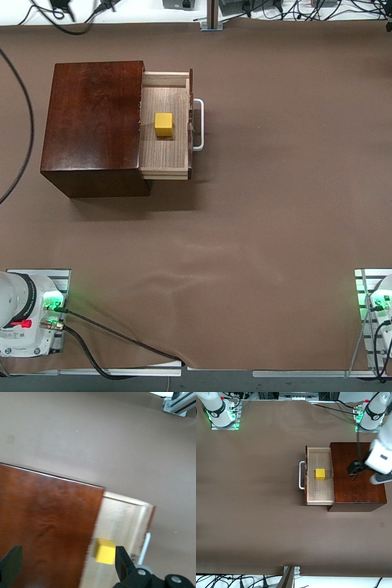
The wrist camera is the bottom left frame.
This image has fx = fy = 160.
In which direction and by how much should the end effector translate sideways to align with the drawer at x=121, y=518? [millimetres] 134 millimetres right
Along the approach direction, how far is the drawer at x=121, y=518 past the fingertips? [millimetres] about 304 millimetres
